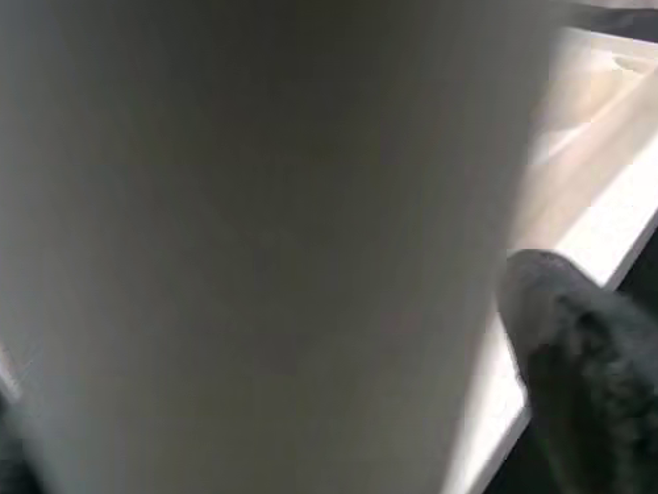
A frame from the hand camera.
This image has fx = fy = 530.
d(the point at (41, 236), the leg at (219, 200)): 0.028 meters
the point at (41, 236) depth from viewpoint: 0.074 meters
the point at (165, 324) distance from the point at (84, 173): 0.023 meters
